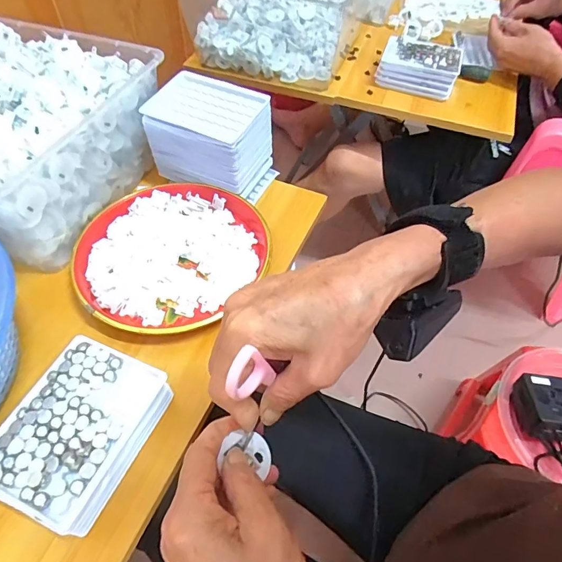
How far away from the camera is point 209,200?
54.5 centimetres

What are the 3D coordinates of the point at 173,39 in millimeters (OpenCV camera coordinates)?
(-292, -654, 1132)

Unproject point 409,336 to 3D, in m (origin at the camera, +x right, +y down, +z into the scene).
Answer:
(0.082, 0.036, 0.267)

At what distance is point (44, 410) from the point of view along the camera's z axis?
0.342 m

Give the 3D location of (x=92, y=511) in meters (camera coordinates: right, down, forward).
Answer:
(-0.144, 0.175, 0.321)

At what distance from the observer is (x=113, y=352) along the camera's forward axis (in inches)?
14.80

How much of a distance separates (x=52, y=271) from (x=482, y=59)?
2.724 feet

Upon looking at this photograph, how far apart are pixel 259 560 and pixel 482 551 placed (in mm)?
198

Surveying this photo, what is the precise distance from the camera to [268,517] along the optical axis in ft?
0.650

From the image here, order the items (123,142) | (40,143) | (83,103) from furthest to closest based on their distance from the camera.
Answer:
(123,142)
(83,103)
(40,143)

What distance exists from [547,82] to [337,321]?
2.526 feet

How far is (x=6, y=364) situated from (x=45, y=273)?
0.489 ft

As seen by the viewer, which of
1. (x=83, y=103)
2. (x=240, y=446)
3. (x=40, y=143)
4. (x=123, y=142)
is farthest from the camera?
(x=123, y=142)

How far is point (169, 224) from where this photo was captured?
52.3cm

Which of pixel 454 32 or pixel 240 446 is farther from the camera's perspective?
pixel 454 32

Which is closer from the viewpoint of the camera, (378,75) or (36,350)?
(36,350)

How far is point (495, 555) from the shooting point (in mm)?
283

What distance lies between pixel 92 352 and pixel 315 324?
0.816ft

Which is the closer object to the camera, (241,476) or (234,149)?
(241,476)

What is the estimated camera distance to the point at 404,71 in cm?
70.9

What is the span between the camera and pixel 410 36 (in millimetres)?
816

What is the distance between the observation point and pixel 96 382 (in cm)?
35.8

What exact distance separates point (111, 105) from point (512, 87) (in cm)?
68.6
